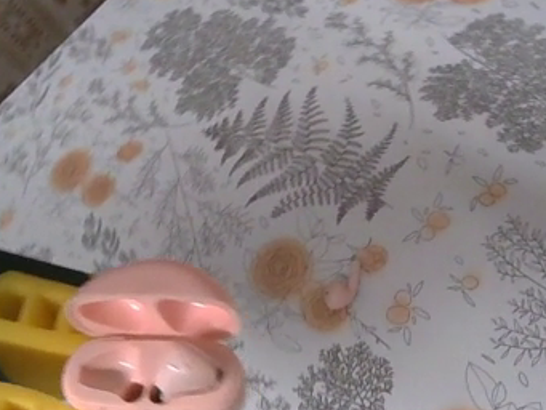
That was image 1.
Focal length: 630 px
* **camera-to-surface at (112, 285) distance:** 16.4 cm
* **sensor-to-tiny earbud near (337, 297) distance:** 36.0 cm
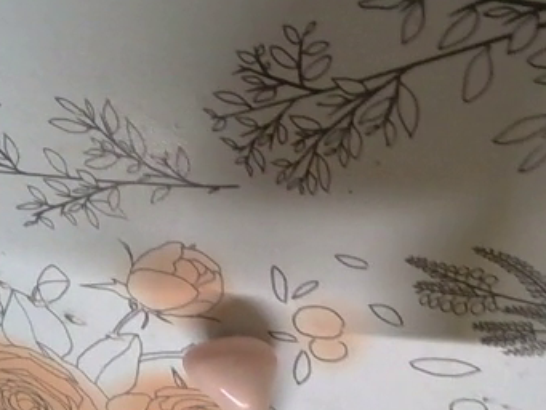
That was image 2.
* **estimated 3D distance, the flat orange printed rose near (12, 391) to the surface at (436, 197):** 10.4 cm
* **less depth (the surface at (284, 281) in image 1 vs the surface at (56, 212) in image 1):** the surface at (284, 281) in image 1
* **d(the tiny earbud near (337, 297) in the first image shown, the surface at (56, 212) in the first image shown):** 24.8 cm
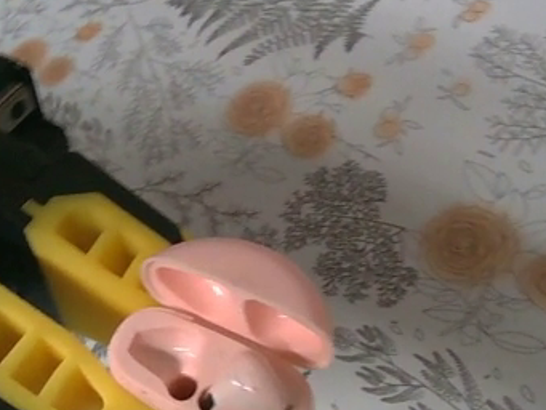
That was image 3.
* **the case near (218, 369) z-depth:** 13.5 cm
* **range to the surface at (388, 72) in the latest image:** 34.7 cm
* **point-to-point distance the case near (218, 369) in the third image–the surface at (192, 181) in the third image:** 22.7 cm
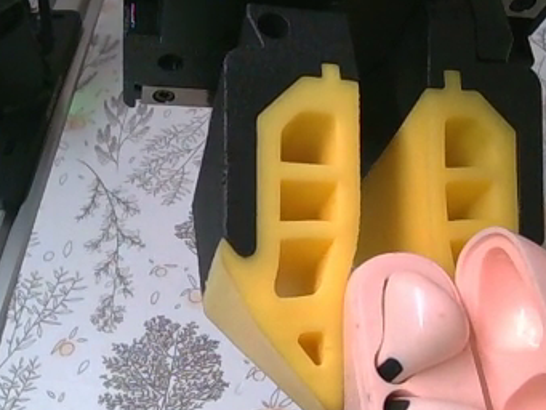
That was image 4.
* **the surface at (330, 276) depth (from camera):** 11.3 cm
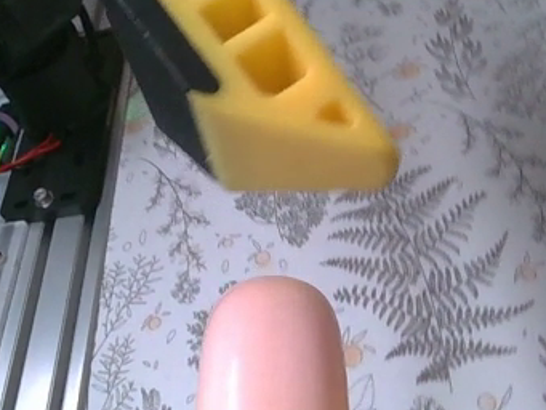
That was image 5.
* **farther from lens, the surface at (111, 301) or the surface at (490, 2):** the surface at (490, 2)
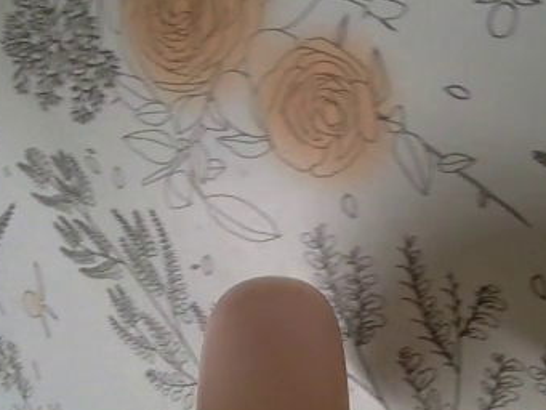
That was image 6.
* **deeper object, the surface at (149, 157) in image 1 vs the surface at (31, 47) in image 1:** the surface at (31, 47) in image 1
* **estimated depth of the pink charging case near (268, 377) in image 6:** 7.7 cm
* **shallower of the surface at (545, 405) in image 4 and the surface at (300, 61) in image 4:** the surface at (545, 405) in image 4
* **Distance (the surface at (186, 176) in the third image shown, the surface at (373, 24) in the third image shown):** 14.1 cm
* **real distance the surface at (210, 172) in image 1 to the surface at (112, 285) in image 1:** 29.0 cm
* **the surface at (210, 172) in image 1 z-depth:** 45.0 cm
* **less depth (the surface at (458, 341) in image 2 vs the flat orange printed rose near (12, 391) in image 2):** the surface at (458, 341) in image 2
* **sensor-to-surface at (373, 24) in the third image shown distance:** 36.9 cm
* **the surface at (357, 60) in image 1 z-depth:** 45.0 cm
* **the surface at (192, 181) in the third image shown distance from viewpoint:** 35.4 cm
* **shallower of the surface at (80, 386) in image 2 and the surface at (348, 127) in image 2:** the surface at (348, 127) in image 2
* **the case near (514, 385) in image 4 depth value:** 9.9 cm
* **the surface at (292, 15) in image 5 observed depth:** 11.4 cm
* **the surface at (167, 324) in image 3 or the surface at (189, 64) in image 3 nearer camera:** the surface at (167, 324) in image 3
